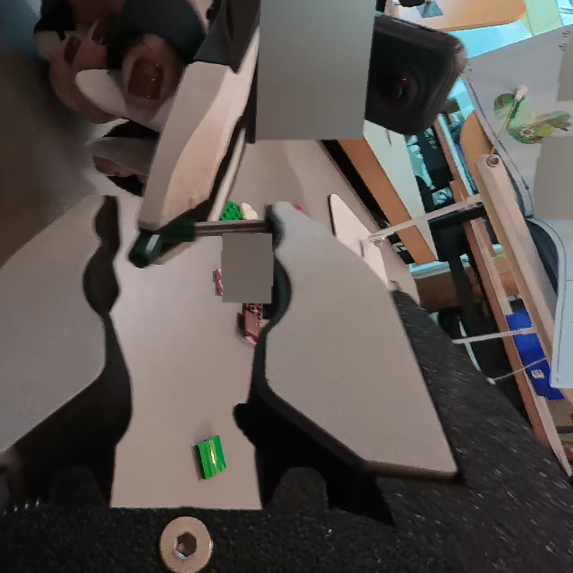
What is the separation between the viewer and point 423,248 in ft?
2.65

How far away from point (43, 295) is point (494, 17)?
1.05 metres

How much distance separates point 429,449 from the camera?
0.237 feet

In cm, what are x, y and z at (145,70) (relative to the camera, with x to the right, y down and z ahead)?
(-4.6, -7.1, 13.4)

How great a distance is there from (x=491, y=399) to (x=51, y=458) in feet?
0.22

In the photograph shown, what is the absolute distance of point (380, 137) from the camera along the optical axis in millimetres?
745

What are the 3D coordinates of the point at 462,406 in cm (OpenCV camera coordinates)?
(2.6, 1.8, 7.9)

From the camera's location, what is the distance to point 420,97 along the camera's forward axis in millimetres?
208

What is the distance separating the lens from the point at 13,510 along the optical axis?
0.06m

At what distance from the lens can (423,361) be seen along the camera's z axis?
0.280 ft

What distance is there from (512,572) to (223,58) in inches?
5.15

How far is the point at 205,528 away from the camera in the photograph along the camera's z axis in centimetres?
5.3

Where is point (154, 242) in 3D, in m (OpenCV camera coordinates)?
(-0.037, -0.012, 0.119)

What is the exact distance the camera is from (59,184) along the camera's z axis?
187mm

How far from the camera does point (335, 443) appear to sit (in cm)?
7.0

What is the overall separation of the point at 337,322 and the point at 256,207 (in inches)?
11.48
